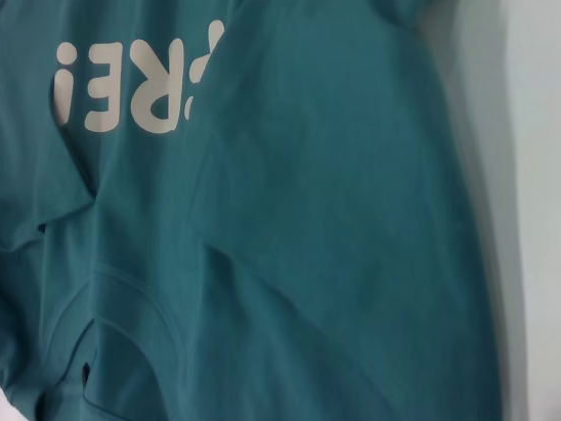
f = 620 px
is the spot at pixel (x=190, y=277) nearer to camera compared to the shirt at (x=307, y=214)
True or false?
false
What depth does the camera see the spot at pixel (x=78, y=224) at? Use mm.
410
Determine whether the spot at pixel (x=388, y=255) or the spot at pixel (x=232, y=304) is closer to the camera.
spot at pixel (x=388, y=255)
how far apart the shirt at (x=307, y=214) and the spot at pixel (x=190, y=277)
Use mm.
83
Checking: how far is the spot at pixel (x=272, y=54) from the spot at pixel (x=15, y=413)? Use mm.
372
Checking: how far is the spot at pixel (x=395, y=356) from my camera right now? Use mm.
238
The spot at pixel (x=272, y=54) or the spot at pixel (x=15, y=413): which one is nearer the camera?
spot at pixel (x=272, y=54)
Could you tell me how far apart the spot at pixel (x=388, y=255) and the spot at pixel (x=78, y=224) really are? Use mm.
243
